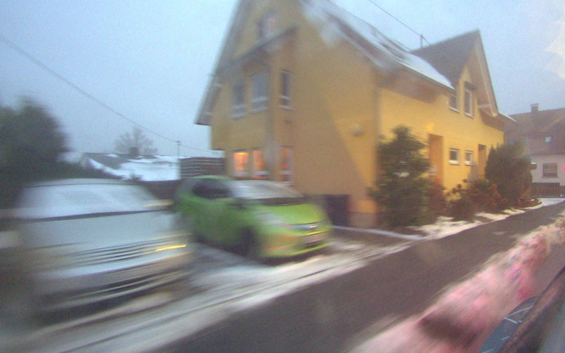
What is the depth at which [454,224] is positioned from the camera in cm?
834

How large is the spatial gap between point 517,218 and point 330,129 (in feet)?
24.5

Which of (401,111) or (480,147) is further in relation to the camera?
(480,147)

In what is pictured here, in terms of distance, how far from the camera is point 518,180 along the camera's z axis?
12.7 metres

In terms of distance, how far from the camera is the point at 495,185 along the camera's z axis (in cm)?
1126

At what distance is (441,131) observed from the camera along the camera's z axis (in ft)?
38.1

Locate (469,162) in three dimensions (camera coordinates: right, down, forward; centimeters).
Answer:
(853, -64, 1350)

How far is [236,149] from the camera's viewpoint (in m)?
12.5

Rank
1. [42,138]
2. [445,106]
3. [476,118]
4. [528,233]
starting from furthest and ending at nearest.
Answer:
[476,118] > [445,106] > [42,138] > [528,233]

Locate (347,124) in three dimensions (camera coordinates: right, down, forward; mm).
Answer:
(2023, -1581, 9173)

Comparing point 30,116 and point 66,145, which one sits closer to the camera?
point 30,116

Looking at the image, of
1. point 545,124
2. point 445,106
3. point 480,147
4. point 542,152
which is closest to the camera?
point 445,106

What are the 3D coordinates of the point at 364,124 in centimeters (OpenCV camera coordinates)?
(241, -148, 863)

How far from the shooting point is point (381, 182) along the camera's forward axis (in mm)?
8321

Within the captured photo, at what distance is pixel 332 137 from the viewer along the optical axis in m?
9.59

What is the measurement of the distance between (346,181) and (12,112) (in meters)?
10.7

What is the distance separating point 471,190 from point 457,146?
2245 mm

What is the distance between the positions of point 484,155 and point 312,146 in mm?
11338

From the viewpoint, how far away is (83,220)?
342 centimetres

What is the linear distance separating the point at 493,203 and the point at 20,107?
51.7ft

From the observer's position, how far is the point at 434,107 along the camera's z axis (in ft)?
36.6

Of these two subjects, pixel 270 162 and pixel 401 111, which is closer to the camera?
pixel 401 111

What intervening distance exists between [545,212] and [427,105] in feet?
23.6
